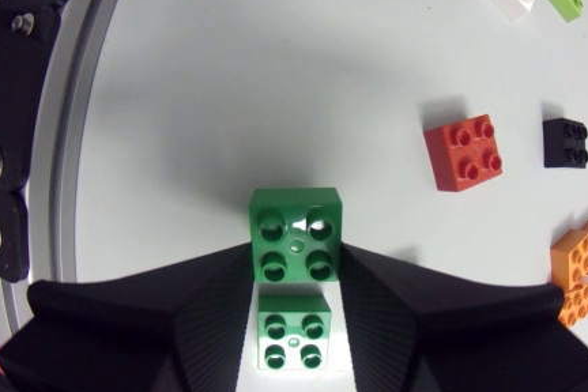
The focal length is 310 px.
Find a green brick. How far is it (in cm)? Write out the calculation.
Pixel: (296, 214)
Edges: (251, 235), (340, 235)
Apparent span = 340 − 251 = 89 px
Real span ≈ 3.2 cm
Distance = focal length × real span / apparent span = 310 × 3.2 / 89 = 11.1 cm
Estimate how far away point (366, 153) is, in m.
0.144
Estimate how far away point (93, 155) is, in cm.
12.9
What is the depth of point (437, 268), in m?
0.147
